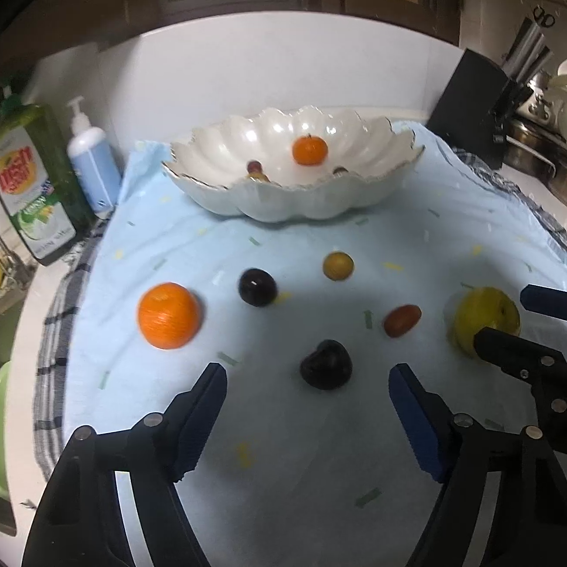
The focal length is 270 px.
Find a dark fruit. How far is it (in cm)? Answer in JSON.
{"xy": [326, 369], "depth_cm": 14.0}
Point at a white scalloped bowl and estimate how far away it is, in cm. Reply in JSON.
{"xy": [209, 168], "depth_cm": 29.7}
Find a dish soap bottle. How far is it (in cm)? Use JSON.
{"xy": [97, 152], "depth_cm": 22.5}
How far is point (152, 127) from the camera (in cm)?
29.1
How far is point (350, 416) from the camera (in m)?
0.14
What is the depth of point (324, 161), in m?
0.32
